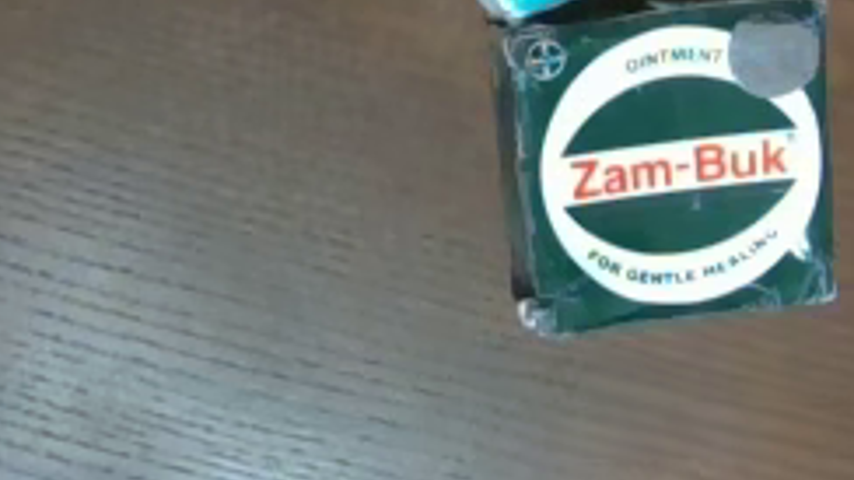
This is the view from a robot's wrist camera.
<question>is the green Zam-Buk box thinner than 0.1 m across</question>
<answer>yes</answer>
